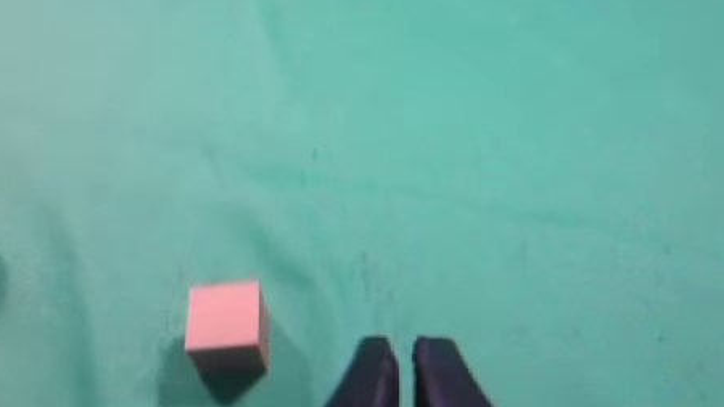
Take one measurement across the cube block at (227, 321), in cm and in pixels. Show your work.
Real size ~ 3.5 cm
Opposite edges: (227, 283), (227, 369)
Apparent size = 369 - 283 = 86 px
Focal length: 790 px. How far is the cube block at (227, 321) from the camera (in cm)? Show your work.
Distance = focal length * real size / apparent size = 790 * 3.5 / 86 = 32.2 cm
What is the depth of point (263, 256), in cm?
36.5
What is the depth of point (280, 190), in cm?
38.6
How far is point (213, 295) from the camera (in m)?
0.322
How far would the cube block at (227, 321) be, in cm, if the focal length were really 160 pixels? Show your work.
Distance = focal length * real size / apparent size = 160 * 3.5 / 86 = 6.5 cm
